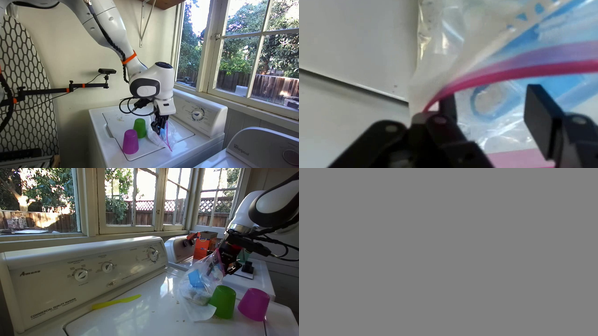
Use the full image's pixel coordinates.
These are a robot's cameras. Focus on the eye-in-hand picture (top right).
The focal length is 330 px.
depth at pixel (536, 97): 0.154 m
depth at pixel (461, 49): 0.189 m
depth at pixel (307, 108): 0.208 m
